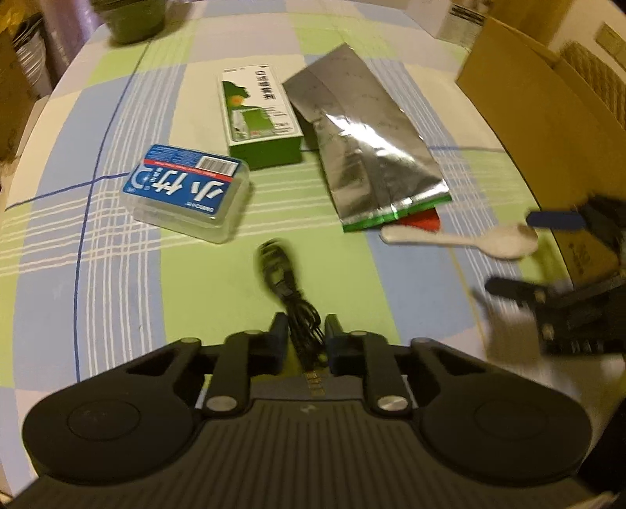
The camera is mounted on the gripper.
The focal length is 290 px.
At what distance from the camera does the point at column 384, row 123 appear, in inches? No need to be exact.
~7 in
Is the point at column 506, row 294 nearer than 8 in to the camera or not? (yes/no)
Yes
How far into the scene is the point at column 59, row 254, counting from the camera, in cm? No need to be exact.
~16 cm
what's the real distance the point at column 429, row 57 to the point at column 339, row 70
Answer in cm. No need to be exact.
~27 cm
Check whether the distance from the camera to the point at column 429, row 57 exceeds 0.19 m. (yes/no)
Yes
